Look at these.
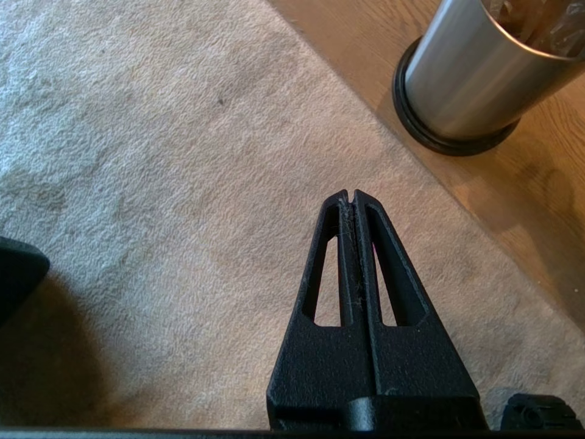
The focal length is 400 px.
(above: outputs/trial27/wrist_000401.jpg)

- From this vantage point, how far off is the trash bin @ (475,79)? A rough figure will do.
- roughly 19 inches
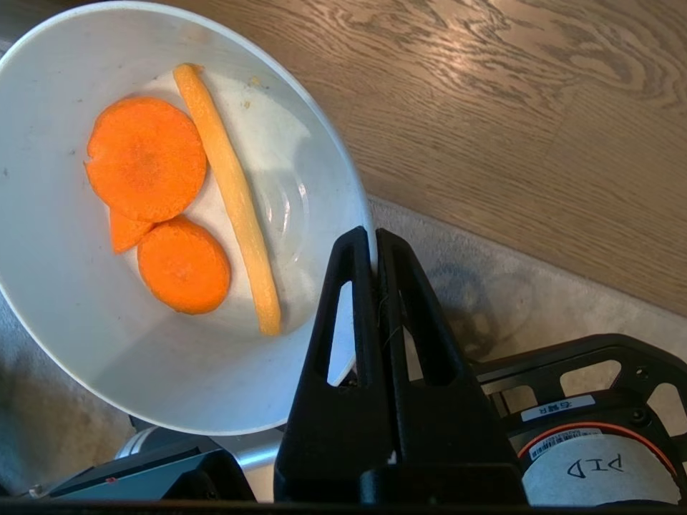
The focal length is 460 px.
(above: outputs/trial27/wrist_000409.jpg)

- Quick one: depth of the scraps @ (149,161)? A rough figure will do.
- roughly 6 inches
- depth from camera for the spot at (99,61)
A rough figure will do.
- roughly 5 inches
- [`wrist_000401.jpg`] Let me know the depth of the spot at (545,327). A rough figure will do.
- roughly 25 inches
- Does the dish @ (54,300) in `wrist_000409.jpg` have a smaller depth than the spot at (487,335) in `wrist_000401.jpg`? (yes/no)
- yes
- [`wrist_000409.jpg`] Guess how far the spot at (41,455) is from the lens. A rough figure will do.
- roughly 42 inches
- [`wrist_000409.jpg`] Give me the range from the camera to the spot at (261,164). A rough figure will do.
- roughly 6 inches
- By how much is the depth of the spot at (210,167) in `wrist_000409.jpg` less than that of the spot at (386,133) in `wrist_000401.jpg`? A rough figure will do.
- 21 inches
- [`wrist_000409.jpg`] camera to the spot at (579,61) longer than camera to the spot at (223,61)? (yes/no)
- yes
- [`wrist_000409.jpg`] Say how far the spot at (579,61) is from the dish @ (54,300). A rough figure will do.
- roughly 30 inches
